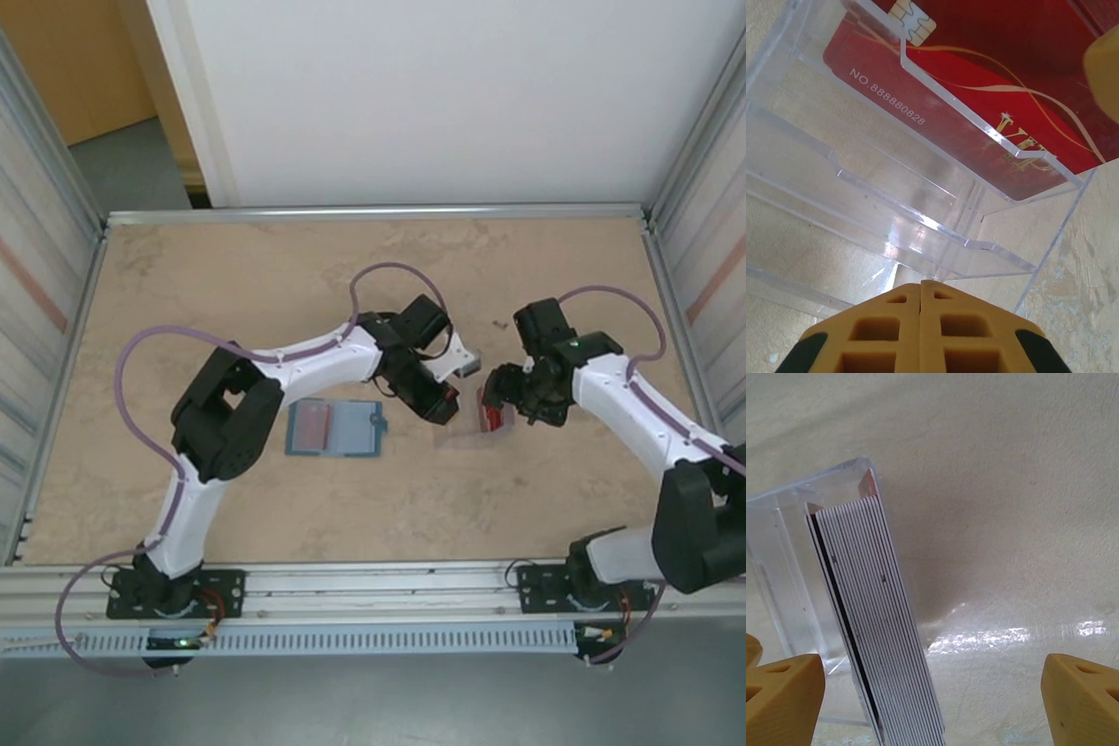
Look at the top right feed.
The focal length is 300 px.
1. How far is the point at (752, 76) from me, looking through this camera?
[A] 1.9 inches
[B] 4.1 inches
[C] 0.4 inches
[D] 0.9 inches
[B] 4.1 inches
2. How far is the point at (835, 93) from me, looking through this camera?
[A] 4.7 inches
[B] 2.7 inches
[A] 4.7 inches
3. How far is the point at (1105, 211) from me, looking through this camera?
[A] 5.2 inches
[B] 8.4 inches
[B] 8.4 inches
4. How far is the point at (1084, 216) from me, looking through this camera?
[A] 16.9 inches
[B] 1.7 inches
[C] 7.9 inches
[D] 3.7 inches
[C] 7.9 inches
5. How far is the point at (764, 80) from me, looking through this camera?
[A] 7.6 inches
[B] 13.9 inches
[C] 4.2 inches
[C] 4.2 inches
